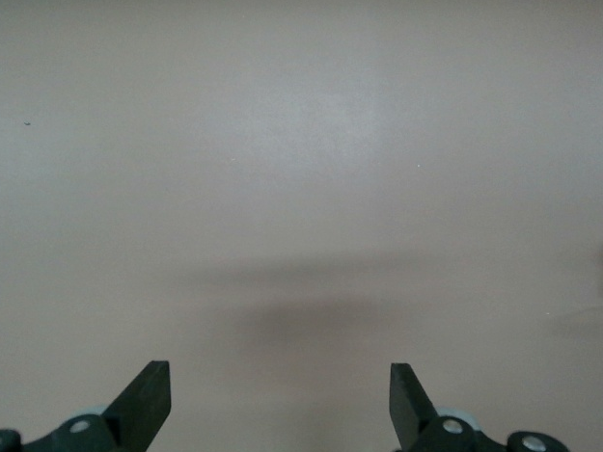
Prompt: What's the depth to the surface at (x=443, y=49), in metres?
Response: 0.537 metres

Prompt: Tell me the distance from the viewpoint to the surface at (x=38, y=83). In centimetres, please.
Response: 56.1 centimetres

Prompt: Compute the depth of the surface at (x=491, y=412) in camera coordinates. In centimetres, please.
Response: 59.5 centimetres

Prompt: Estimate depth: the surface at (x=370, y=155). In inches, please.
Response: 21.9 inches

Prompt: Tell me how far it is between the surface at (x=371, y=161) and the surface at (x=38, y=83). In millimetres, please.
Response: 513 millimetres

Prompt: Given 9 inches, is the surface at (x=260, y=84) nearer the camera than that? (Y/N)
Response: N

